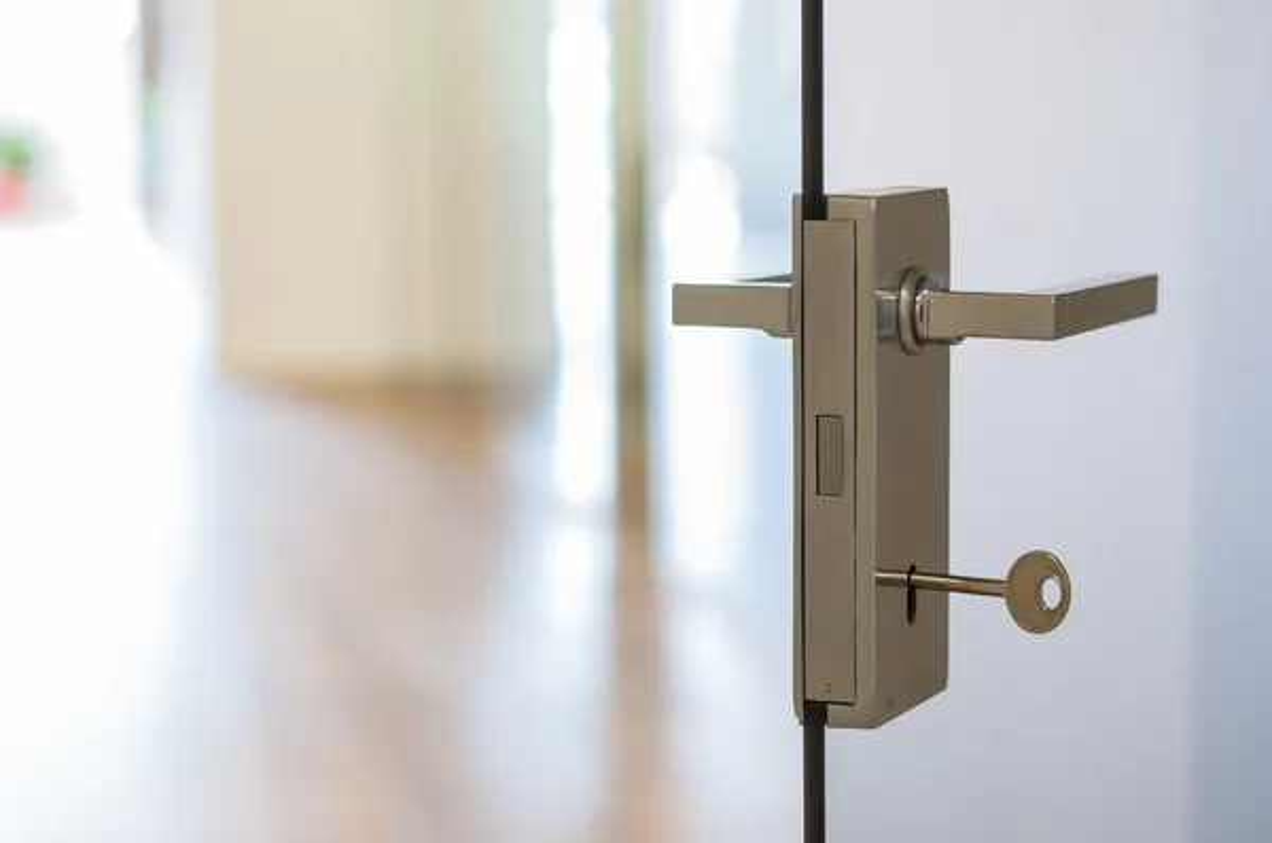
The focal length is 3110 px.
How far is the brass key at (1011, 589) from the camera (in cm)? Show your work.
Endpoints: (876, 584), (1071, 584)
Real size ≈ 5.0 cm
Size in the image = 1071 − 876 = 195 px
Distance = focal length × real size / size in the image = 3110 × 5.0 / 195 = 79.7 cm
